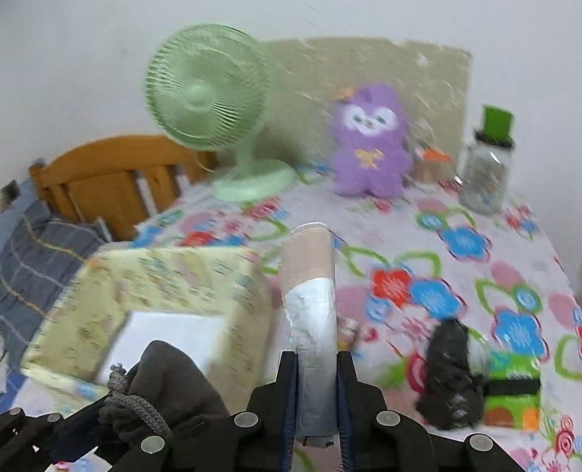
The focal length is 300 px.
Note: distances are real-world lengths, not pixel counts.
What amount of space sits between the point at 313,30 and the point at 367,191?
0.355 metres

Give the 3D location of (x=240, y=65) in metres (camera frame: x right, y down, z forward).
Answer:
(-0.077, -0.253, 0.391)

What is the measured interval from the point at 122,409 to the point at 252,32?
0.677 meters

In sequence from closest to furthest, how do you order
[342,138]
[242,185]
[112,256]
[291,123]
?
1. [112,256]
2. [342,138]
3. [242,185]
4. [291,123]

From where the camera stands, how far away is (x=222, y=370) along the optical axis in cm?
18.3

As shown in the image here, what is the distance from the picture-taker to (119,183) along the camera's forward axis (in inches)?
33.56

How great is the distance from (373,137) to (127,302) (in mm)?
452

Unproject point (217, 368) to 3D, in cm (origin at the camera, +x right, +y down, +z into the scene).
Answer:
(-4.9, 8.4, 17.8)

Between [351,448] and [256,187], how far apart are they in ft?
1.721

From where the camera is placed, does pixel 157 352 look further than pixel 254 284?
No

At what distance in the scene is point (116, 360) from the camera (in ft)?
0.928

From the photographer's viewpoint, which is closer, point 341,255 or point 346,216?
point 341,255

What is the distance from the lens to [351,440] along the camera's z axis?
6.8cm

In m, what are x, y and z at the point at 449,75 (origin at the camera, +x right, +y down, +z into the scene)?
(0.295, -0.331, 0.473)

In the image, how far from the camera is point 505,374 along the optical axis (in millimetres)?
190

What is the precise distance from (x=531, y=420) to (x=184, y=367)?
25.8 centimetres

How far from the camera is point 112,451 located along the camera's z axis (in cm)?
9.0

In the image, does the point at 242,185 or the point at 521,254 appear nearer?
the point at 521,254

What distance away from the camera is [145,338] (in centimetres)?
30.4

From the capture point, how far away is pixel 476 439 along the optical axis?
5.5cm

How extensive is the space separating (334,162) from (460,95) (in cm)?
29.9

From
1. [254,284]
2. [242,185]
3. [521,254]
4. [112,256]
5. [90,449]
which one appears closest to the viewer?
[90,449]

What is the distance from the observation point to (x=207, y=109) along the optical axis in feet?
1.385
